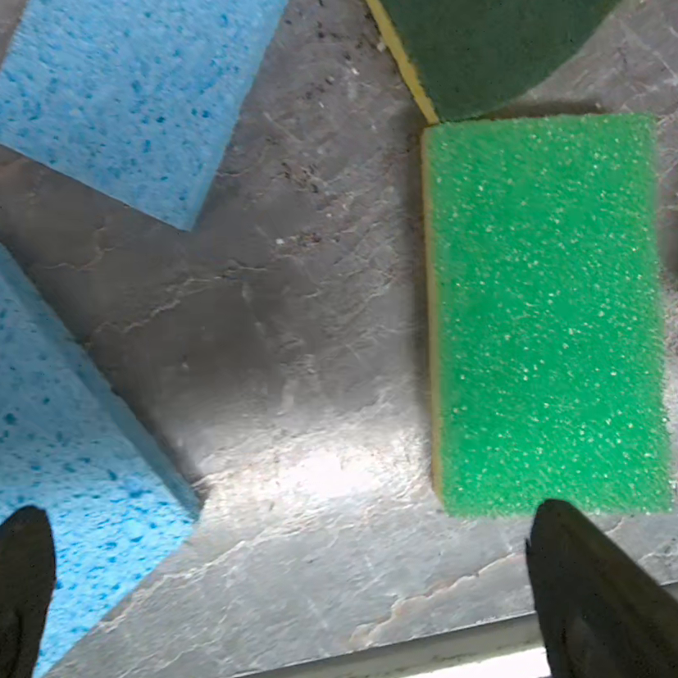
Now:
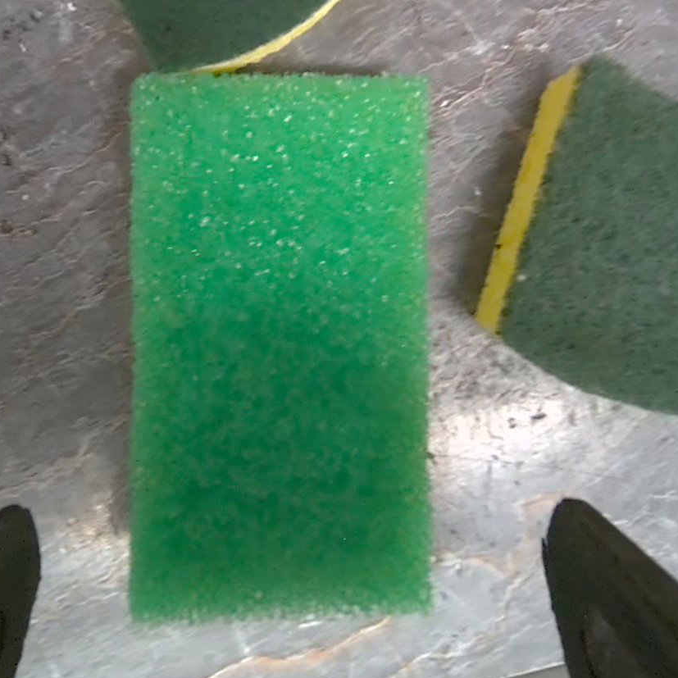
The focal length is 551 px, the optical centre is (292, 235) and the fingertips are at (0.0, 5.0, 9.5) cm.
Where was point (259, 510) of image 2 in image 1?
[538, 438]
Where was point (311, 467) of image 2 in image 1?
[575, 406]
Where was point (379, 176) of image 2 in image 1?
[619, 188]
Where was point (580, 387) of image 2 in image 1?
out of view
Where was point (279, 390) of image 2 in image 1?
[550, 349]
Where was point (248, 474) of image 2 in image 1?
[529, 411]
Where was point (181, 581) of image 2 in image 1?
[483, 487]
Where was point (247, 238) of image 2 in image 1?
[520, 239]
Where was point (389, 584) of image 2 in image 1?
[637, 494]
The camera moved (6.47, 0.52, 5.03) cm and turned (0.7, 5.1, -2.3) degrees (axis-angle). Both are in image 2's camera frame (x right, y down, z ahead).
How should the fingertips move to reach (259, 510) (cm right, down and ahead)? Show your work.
In image 1: (538, 438)
Lens distortion: small
Without the rotation = (538, 438) rotated by (-0.7, -5.1, 2.3) degrees = (474, 447)
Shift in x = 474 − 259 = 215 px
Pixels from centre = 474 − 292 = 182 px
Depth = (focal length × move right − pixels from centre × move ahead) ÷ shift = (551 × 6.47 − 182 × 5.03) ÷ 215 = (3564.97 − 915.46) ÷ 215 = 2649.51 ÷ 215 = 12.3 cm
Right of the camera ≈ -0.7 cm
Down from the camera ≈ 5.8 cm
Offset = (right, down, depth) − fingertips = (-0.7, 5.8, 12.3) − (0.0, 5.0, 9.5) = (-0.7, 0.8, 2.8) cm
If I closed now, would that point be between the fingertips? no
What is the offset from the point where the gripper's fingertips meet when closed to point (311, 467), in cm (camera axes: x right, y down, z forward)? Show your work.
In image 1: (575, 406)
Lens distortion: small
Without the rotation = (575, 406) rotated by (-0.7, -5.1, 2.3) degrees = (510, 416)
Shift in x = 510 − 311 = 199 px
Pixels from centre = 510 − 292 = 218 px
Depth = (focal length × move right − pixels from centre × move ahead) ÷ shift = (551 × 6.47 − 218 × 5.03) ÷ 199 = (3564.97 − 1096.54) ÷ 199 = 2468.43 ÷ 199 = 12.4 cm
Right of the camera ≈ 0.4 cm
Down from the camera ≈ 4.9 cm
Offset = (right, down, depth) − fingertips = (0.4, 4.9, 12.4) − (0.0, 5.0, 9.5) = (0.4, -0.1, 2.9) cm
If I closed now, would that point be between the fingertips? no
